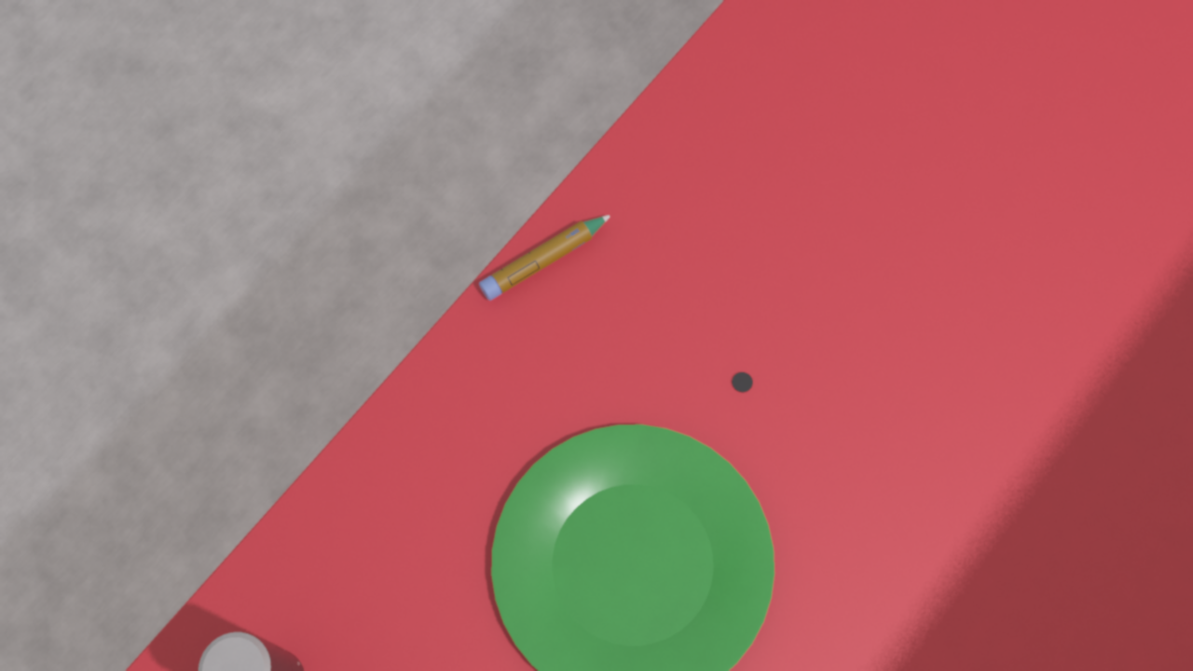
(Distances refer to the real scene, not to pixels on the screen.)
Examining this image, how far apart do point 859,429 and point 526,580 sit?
31.4cm

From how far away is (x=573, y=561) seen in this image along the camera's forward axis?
3.922ft

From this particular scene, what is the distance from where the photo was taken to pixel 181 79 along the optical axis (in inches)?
82.31

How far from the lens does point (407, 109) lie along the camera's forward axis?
81.57 inches

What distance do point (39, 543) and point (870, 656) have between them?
1194 mm

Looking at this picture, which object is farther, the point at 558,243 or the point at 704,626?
the point at 558,243

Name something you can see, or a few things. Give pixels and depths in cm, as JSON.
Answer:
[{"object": "coin", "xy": [742, 382], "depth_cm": 124.3}]

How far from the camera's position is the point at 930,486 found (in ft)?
3.988

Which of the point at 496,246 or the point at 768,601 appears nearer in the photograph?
the point at 768,601

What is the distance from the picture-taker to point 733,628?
3.837 ft

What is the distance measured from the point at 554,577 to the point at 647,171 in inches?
14.94

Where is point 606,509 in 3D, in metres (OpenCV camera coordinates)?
(0.008, 0.147, 1.209)

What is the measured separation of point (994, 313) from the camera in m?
1.262

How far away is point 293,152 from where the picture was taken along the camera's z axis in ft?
6.736

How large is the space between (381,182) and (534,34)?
318mm

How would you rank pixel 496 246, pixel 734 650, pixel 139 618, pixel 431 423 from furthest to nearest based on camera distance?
1. pixel 496 246
2. pixel 139 618
3. pixel 431 423
4. pixel 734 650

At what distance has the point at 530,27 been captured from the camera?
6.924 ft

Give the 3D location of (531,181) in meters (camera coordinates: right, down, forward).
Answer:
(-0.092, -0.220, 2.035)
